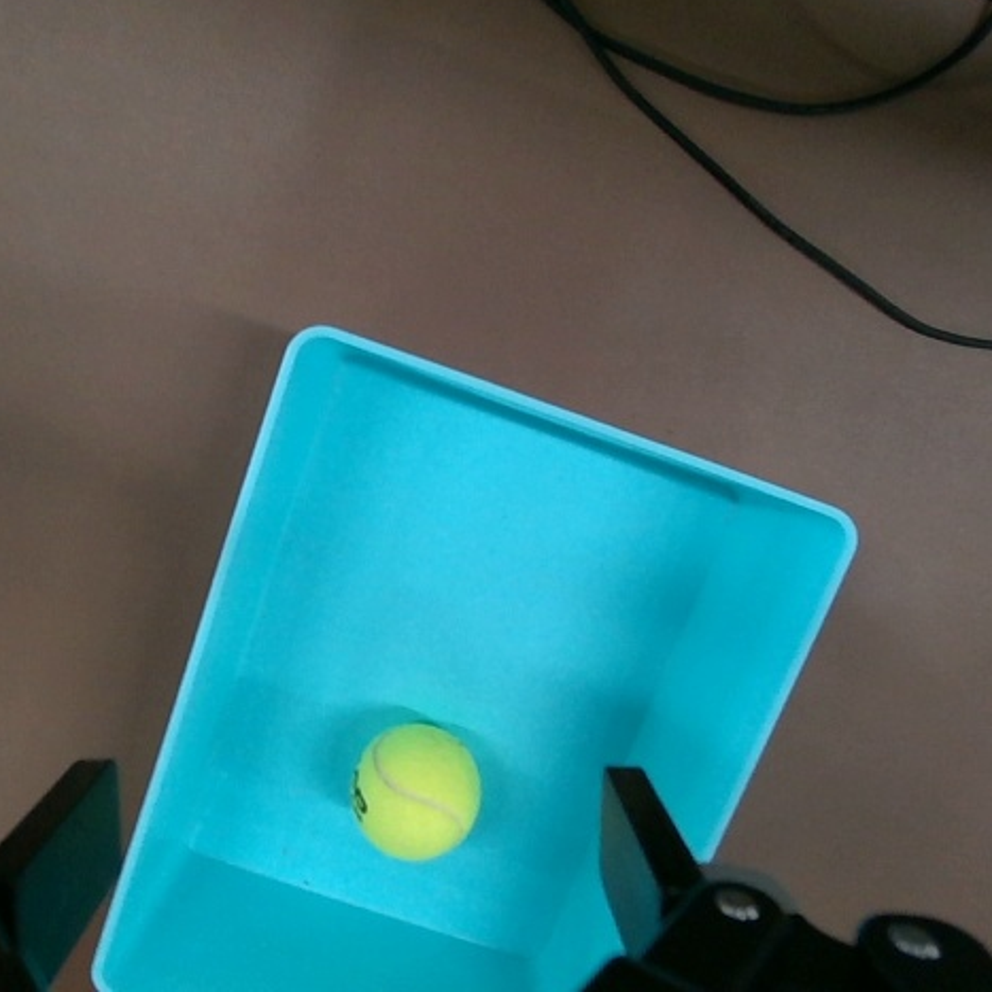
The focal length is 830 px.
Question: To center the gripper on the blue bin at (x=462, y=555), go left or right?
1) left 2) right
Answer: 2) right

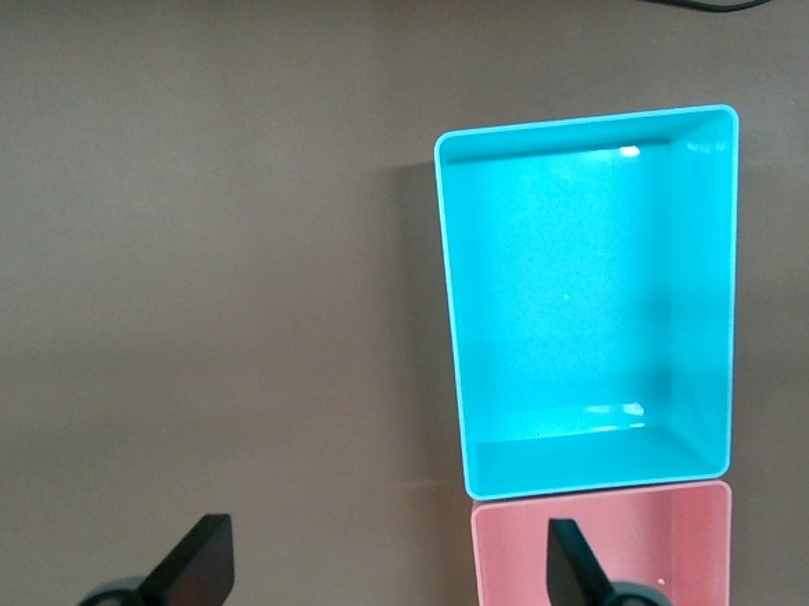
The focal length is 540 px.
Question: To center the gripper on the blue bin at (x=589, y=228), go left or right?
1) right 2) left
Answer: 1) right

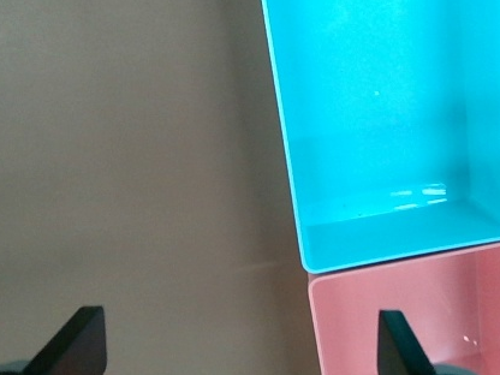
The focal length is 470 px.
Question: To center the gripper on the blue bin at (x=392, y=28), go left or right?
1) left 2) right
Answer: 2) right

